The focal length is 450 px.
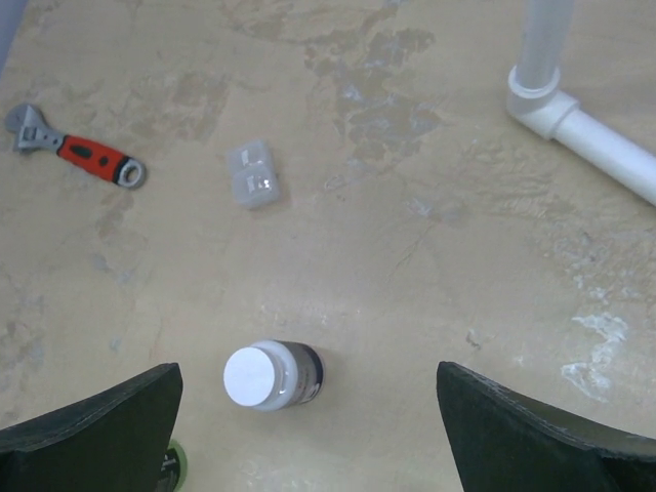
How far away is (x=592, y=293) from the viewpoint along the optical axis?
1.056ft

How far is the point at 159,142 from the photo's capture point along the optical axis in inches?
19.17

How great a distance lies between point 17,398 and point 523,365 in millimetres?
507

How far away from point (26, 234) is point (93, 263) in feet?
0.402

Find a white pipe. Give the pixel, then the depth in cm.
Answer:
(608, 154), 31.7 cm

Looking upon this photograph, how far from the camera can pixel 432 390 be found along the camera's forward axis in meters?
0.340

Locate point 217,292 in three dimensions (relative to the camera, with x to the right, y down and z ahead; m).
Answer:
(-0.105, 0.044, 0.419)

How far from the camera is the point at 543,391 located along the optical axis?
0.317 meters

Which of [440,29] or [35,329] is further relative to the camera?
[35,329]

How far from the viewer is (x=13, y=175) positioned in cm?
55.4

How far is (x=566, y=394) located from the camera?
312mm

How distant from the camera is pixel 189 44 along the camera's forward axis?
0.509 m

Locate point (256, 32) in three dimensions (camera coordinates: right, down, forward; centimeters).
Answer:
(-7.8, -23.2, 48.0)

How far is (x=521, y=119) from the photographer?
35.2cm

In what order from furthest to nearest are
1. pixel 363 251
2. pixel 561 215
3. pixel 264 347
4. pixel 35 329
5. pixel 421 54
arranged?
pixel 35 329 > pixel 421 54 > pixel 363 251 > pixel 561 215 > pixel 264 347

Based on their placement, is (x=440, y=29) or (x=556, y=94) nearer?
(x=556, y=94)

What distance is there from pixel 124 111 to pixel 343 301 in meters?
0.356

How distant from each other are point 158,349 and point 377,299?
22.0cm
